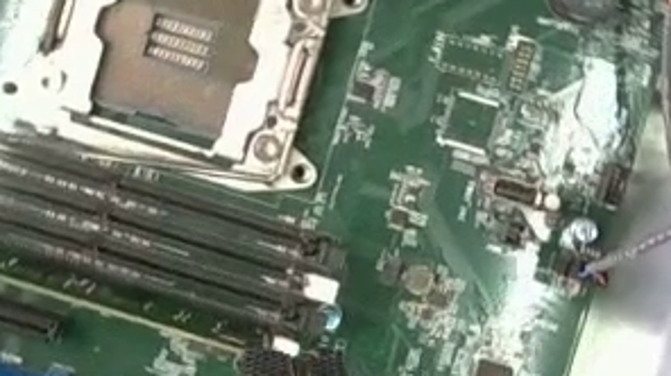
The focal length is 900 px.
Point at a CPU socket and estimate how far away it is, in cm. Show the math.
Position in the image: (182, 41)
Endpoints: (51, 11), (309, 82)
Span in the image = √((309 - 51)² + (82 - 11)²) = 268 px
Actual span ≈ 8.3 cm
Depth = focal length × actual span / span in the image = 900 × 8.3 / 268 = 27.9 cm
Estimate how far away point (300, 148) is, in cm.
27.8
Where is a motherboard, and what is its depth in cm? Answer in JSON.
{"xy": [116, 75], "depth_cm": 27.7}
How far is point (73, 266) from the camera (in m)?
0.28
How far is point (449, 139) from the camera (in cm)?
27.6
